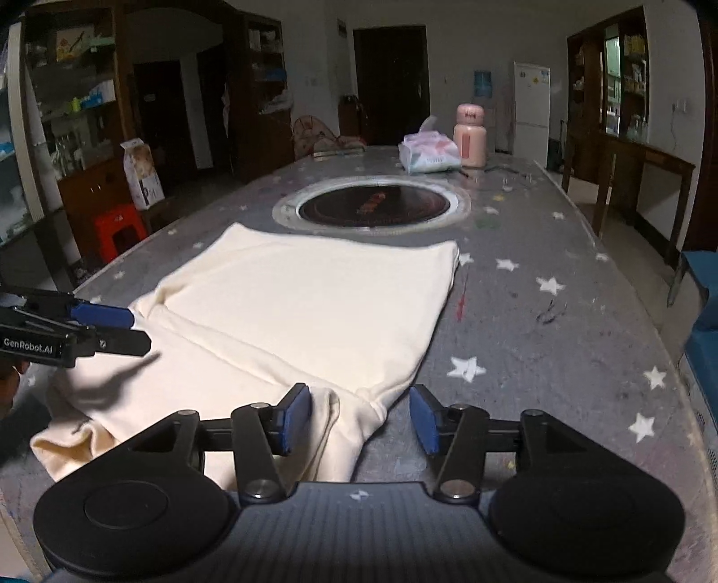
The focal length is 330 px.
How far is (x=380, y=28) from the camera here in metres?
3.417

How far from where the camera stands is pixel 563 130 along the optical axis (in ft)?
11.087

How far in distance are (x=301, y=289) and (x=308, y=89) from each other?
14.116ft

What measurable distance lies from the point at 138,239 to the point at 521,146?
13.789 ft

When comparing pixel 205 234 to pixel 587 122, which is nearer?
pixel 205 234

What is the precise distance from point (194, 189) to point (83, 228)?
248.9 cm

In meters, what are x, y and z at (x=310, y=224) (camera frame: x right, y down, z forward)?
(-0.066, -0.117, 0.442)

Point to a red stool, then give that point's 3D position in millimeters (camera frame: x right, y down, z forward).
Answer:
(119, 230), at (-1415, -473, 1566)

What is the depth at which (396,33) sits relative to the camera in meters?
3.426

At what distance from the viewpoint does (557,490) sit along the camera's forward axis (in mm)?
47

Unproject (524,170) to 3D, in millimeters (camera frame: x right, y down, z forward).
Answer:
(397, -335, 679)

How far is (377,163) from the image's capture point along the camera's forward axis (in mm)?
764

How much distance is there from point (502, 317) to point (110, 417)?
0.293 meters

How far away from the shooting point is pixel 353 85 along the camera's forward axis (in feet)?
13.106

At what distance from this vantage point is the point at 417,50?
11.564 ft

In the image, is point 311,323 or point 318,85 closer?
point 311,323

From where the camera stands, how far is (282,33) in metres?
3.089

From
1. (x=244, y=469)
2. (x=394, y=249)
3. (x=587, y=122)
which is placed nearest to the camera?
(x=244, y=469)
